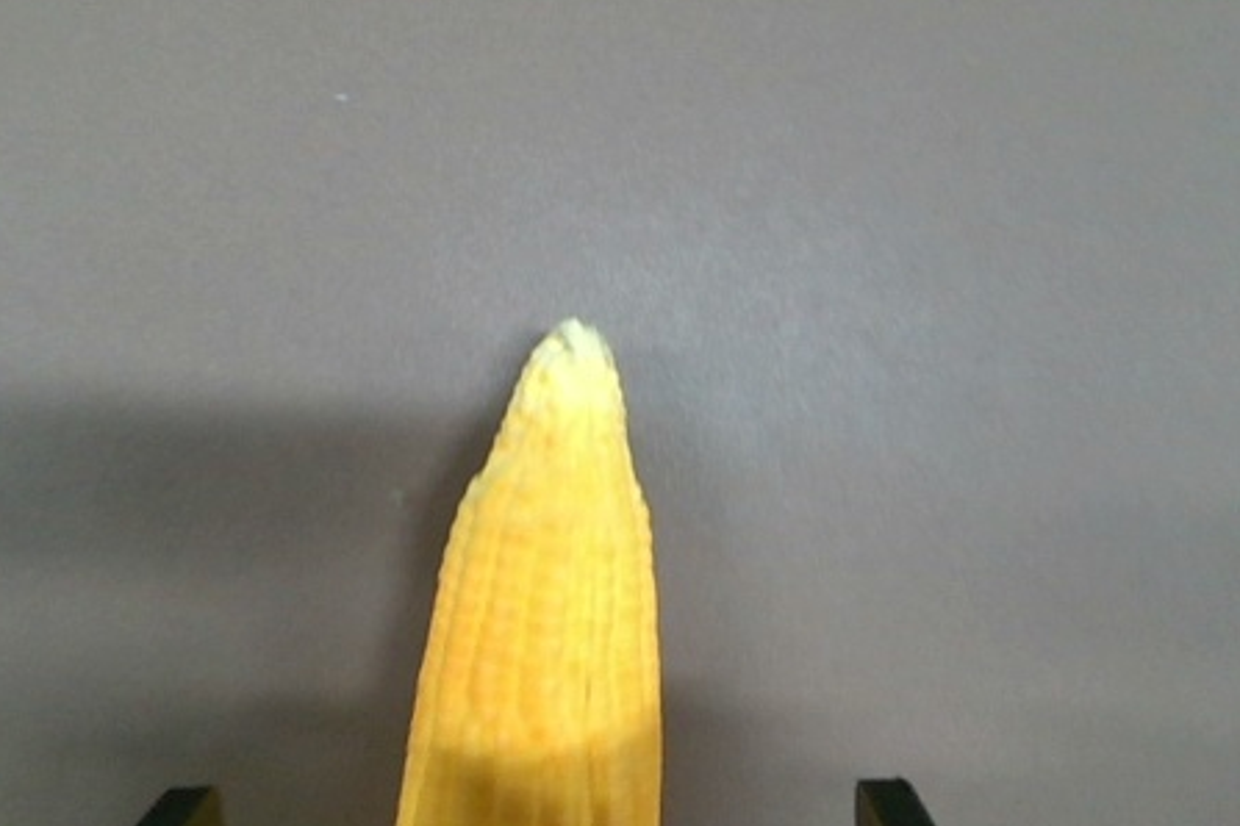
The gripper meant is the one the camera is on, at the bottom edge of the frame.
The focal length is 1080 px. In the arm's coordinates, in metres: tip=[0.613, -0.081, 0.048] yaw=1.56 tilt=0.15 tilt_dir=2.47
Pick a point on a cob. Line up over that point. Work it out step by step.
Cob: pixel (539, 680)
Going straight down, the gripper lands at: (541, 775)
Offset right in the picture ~ 0.000 m
Offset up in the picture ~ 0.015 m
Picture right, in the arm's axes = (cos(yaw), sin(yaw)) = (cos(1.56), sin(1.56)) = (0.011, 1.000)
Picture up, in the arm's axes = (-sin(yaw), cos(yaw)) = (-1.000, 0.011)
Move = offset right * picture right + offset up * picture up = 0.000 * (0.011, 1.000) + 0.015 * (-1.000, 0.011) = (-0.015, 0.000) m
Target = tip + move = (0.613, -0.081) + (-0.015, 0.000) = (0.598, -0.081) m
Distance to move = sqrt((-0.015)**2 + 0.000**2) = 0.015 m
Already lined up (within 0.02 m)? 0.015 < 0.02, so yes
